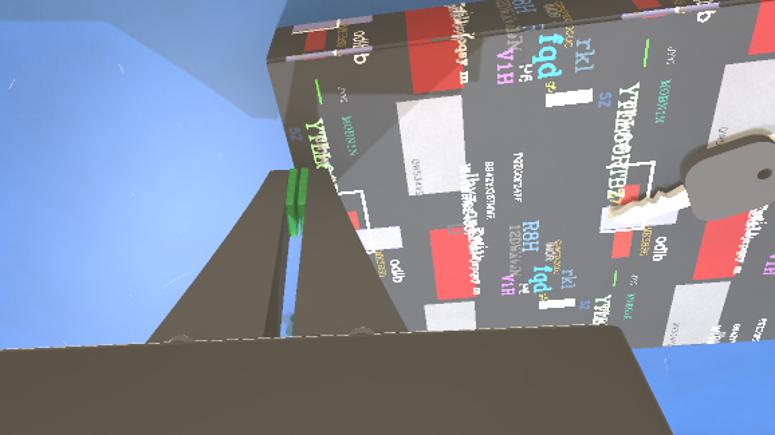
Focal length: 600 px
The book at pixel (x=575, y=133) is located 82 mm from the end effector's fingertips.
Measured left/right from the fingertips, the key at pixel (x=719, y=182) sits 124 mm to the right.
